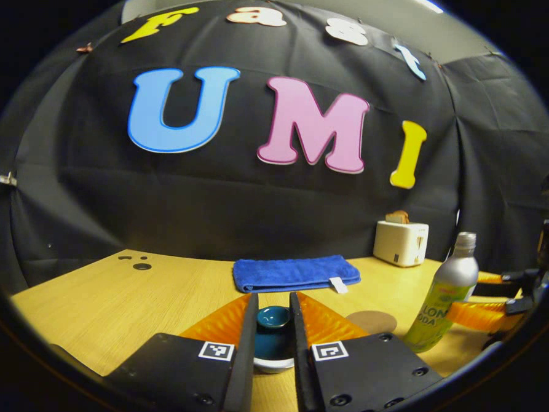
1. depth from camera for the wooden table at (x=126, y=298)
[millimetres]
262 millimeters
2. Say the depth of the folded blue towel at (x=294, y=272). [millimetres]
483 millimeters
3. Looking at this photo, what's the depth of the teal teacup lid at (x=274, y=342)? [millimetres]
92 millimeters
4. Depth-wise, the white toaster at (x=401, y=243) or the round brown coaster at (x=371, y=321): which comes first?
the round brown coaster
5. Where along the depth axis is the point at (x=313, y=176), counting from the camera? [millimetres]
624 millimeters
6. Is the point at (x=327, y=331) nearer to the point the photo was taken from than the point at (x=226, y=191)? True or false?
true
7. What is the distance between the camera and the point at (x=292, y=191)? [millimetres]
618 millimeters
